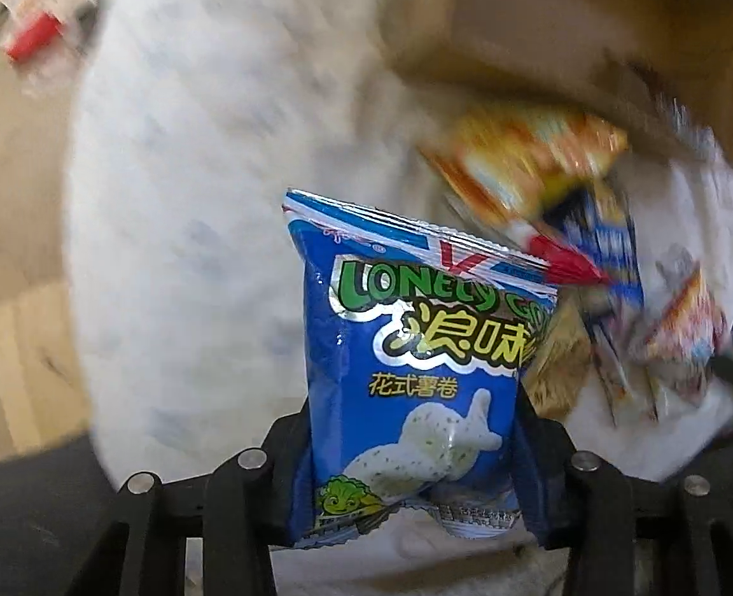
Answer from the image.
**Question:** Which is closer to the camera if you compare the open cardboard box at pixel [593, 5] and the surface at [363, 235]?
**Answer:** surface at [363, 235]

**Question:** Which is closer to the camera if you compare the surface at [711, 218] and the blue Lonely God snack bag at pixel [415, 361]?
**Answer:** blue Lonely God snack bag at pixel [415, 361]

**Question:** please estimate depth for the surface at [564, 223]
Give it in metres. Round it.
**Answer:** 0.21

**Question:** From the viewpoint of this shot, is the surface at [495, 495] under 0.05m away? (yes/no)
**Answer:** no

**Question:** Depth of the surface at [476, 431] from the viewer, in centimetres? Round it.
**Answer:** 9

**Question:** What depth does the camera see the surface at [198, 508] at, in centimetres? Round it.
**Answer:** 7

